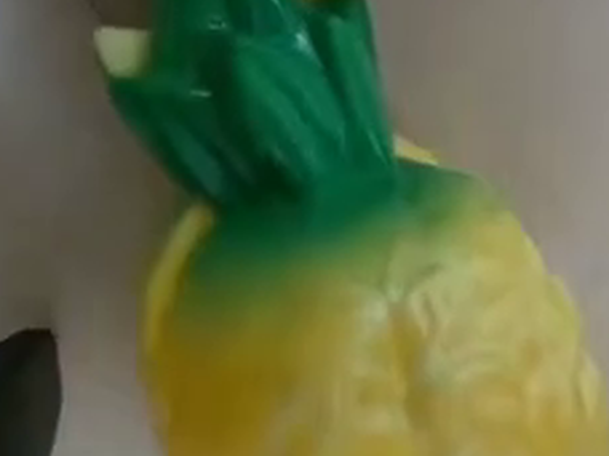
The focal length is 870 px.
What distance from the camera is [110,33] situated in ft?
0.265

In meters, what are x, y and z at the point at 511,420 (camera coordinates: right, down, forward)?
(0.018, 0.017, 0.078)

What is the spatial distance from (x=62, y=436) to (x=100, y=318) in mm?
19

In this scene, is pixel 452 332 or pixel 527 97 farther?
pixel 527 97

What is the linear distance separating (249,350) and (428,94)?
49 mm

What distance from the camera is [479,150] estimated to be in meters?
0.115

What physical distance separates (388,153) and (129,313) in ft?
0.156

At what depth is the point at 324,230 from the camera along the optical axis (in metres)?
0.076

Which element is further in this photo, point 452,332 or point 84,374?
point 84,374

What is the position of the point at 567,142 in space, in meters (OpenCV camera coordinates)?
(0.036, -0.012, 0.118)

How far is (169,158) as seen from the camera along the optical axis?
0.081 metres

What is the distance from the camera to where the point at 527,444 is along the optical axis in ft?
0.258

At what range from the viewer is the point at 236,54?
76 millimetres

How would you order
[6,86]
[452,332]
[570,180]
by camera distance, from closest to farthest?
1. [452,332]
2. [6,86]
3. [570,180]

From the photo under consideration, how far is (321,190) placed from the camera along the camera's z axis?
0.078m

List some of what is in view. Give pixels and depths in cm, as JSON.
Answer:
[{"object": "toy pineapple", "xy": [372, 420], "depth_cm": 7.4}]

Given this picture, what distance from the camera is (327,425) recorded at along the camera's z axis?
0.073 m

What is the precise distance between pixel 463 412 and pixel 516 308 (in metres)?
0.011
